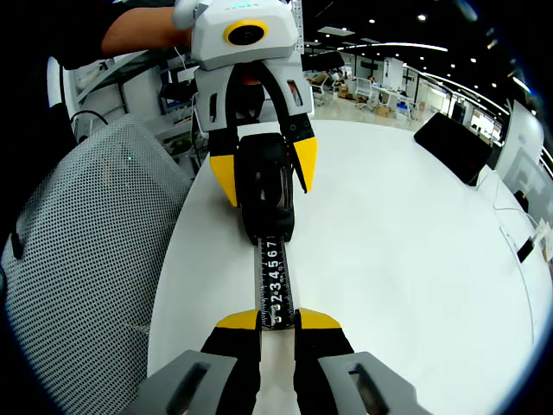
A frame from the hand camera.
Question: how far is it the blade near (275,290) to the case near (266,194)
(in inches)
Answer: 2.9

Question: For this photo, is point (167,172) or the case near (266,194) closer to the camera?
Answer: case near (266,194)

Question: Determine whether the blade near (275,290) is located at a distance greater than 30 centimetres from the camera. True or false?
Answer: false

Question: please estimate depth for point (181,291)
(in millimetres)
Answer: 139

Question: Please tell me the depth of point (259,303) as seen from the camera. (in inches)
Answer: 5.2

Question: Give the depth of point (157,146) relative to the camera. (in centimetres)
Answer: 22.2

